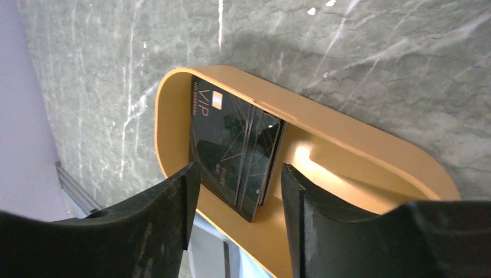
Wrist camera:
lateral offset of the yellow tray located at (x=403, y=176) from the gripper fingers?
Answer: About 64 mm right.
